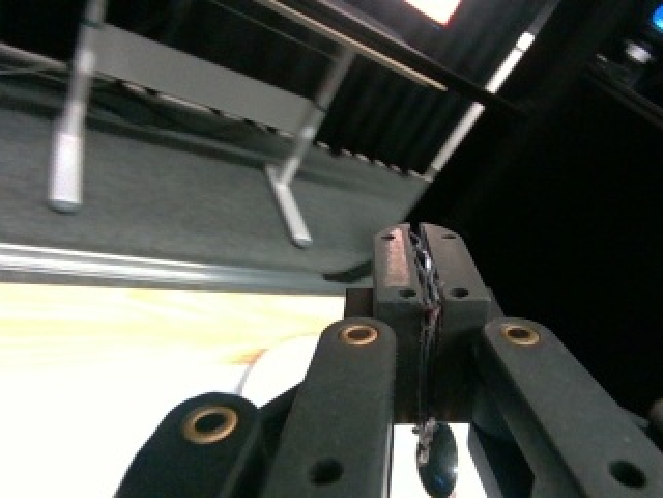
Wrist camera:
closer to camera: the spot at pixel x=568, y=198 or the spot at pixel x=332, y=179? the spot at pixel x=568, y=198
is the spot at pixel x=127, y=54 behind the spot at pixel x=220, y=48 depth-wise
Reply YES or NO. NO
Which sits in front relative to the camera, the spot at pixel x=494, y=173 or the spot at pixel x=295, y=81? the spot at pixel x=494, y=173
